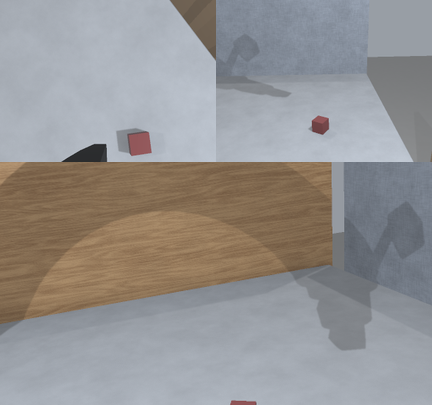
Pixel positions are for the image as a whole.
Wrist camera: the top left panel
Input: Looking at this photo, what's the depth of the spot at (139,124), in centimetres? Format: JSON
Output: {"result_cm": 44.1}
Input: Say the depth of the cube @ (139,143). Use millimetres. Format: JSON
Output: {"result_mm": 409}
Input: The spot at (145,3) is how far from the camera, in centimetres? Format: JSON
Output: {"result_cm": 46.3}
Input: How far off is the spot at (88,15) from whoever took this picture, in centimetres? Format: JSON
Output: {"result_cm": 46.0}
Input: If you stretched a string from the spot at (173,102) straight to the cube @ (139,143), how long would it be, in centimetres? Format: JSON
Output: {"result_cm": 8.8}
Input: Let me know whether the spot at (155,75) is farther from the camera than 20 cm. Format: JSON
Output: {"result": true}
